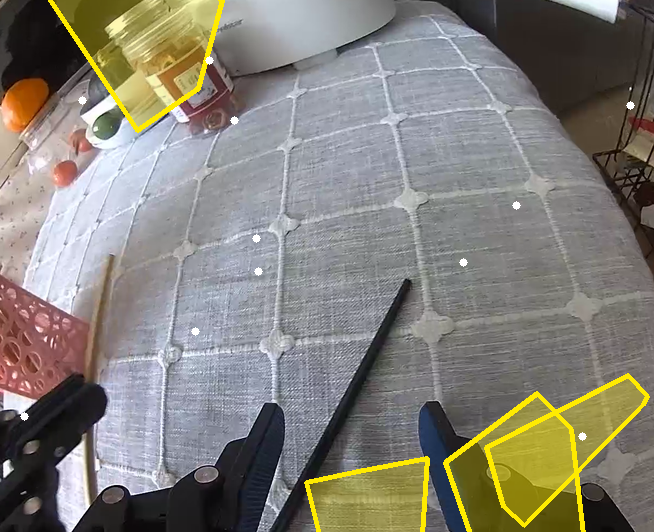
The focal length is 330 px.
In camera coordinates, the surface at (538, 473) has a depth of 9 centimeters.
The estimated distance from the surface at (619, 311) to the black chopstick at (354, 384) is 12 centimeters.
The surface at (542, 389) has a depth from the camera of 10 centimeters.
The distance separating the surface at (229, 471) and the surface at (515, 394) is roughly 11 centimeters.
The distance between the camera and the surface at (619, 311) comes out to 10 centimeters.
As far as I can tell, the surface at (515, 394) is 11 centimeters from the camera.
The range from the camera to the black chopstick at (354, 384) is 13 centimeters.
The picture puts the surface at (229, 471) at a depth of 7 centimeters.
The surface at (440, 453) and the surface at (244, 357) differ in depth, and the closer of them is the surface at (440, 453).
